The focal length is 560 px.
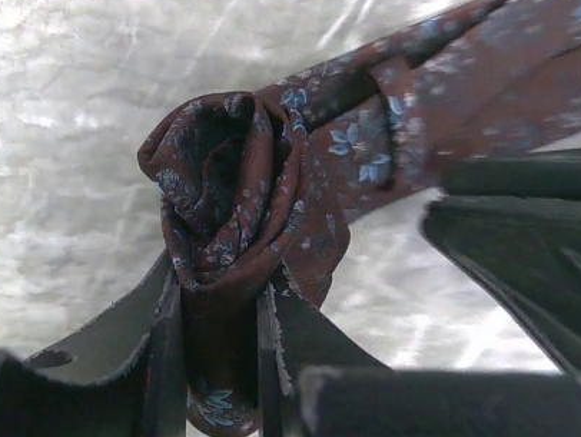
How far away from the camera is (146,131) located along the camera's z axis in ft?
0.592

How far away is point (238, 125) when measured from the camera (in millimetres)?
136

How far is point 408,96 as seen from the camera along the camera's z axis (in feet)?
0.650

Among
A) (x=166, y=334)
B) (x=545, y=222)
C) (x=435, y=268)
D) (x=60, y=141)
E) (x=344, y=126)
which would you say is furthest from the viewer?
(x=435, y=268)

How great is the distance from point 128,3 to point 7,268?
0.093 m

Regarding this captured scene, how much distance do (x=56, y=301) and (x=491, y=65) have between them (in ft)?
0.594

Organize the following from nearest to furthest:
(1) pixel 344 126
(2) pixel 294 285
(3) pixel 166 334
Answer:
(3) pixel 166 334 < (2) pixel 294 285 < (1) pixel 344 126

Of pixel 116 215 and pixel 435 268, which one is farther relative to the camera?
pixel 435 268

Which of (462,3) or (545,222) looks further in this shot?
(462,3)

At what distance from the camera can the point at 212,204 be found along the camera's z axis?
13.0cm

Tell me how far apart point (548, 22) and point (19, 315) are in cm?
22.5

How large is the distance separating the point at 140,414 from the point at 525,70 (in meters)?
0.211

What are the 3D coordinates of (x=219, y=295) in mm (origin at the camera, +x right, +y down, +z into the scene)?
(-15, 16, 114)

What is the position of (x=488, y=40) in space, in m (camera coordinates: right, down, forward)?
(0.074, -0.067, 0.212)

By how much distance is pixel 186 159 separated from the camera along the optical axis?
0.128 meters

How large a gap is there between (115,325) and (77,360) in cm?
1.6

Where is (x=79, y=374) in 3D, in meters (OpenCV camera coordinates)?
(-0.025, 0.019, 0.067)

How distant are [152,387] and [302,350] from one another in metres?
0.022

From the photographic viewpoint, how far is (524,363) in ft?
0.984

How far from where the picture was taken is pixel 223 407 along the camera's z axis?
13.0cm

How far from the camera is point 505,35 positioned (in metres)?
0.215

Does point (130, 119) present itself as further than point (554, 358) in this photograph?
Yes

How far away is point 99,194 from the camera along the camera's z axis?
0.181 metres
